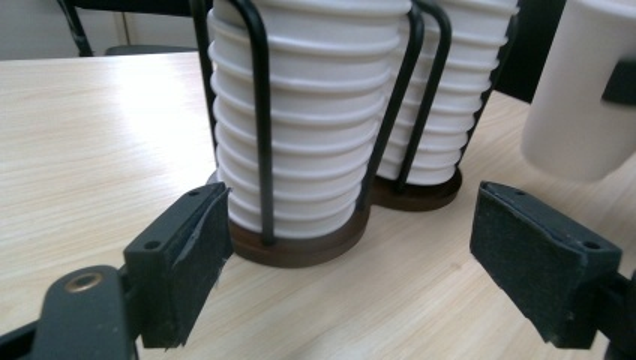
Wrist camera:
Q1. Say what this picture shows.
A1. A gripper's black jaws are open in front of two stacks of white cups in a wire holder on a wooden table.

Q2. Which is the far one, the stacked cups @ (315,141) or the surface at (222,177)? Use a full sentence.
A2. Looking at the stacked cups @ (315,141) and the surface at (222,177), the one further back is the surface at (222,177).

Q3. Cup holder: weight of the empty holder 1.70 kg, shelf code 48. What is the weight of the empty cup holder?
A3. 1.70 kg

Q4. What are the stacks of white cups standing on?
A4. They are standing on the dark brown round bases of a black wire holder.

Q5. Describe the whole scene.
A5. Two stacks of white cups sit in a black wire holder with a dark brown base on a light wood-grain table. A separate white cup-like object with a dark patch is at the right, and the black jaws of a gripper reach in from both sides. Part of a dark chair can be seen in the background.

